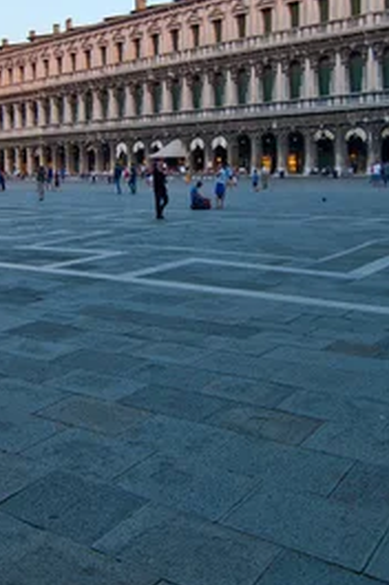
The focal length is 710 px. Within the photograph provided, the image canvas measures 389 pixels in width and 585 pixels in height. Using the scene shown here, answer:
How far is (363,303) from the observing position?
7279 millimetres

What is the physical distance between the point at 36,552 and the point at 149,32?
56.8m

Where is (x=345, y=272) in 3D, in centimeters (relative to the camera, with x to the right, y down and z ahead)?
(195, -29, 918)

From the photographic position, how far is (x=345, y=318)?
21.7 feet

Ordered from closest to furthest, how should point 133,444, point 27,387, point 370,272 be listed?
point 133,444 → point 27,387 → point 370,272

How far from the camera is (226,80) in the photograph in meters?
49.9

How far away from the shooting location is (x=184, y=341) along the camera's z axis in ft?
19.3

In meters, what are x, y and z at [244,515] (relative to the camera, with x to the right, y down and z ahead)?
(0.21, 0.93, 3.20)

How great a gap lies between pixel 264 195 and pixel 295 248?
57.3 ft

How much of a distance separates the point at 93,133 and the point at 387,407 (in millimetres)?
58643

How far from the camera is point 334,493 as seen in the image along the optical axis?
338 cm

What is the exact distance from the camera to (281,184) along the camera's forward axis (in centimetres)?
3879

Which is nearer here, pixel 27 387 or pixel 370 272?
pixel 27 387

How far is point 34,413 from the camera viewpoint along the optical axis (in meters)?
4.32

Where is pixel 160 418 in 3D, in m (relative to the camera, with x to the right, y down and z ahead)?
(-0.20, 0.70, 4.22)

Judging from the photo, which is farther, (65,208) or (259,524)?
(65,208)

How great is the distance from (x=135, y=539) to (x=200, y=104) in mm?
51695

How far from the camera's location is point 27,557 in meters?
2.92

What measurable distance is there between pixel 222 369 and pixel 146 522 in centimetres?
206

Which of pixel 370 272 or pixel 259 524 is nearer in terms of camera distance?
pixel 259 524

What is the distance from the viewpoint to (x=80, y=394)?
464 centimetres

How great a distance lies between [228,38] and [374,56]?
12251 millimetres

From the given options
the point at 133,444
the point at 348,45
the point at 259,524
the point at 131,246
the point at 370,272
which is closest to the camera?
the point at 259,524
